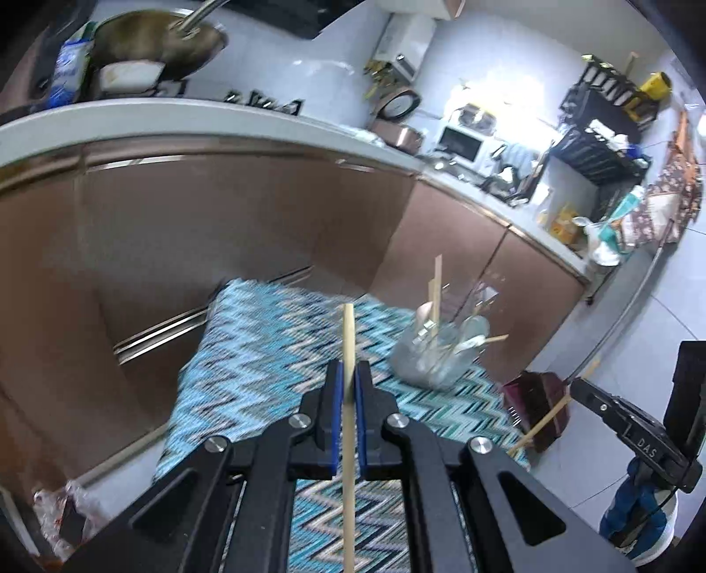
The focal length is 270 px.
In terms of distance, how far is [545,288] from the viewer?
0.935 meters

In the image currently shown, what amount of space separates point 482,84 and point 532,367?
1.677m

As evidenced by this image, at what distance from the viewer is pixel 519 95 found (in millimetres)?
1070

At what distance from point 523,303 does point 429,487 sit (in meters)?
1.213

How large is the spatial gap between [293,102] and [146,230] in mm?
650

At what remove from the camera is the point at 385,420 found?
0.077 m

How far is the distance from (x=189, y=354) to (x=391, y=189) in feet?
2.700

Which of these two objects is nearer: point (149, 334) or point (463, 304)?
point (149, 334)

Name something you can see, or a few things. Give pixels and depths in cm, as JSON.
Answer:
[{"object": "pale chopstick", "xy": [347, 335], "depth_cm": 12.8}]

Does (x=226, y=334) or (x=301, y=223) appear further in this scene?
(x=301, y=223)

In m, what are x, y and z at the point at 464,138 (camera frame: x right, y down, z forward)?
(0.694, -0.948, 1.315)

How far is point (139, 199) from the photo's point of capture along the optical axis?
261mm

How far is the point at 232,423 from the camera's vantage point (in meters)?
0.300

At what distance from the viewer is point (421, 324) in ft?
1.395

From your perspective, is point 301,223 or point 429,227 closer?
point 301,223

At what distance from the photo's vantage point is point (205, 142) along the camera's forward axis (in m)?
0.295

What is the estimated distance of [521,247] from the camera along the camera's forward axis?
94.3cm

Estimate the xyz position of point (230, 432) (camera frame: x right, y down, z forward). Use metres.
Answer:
(-0.150, 0.172, 0.288)
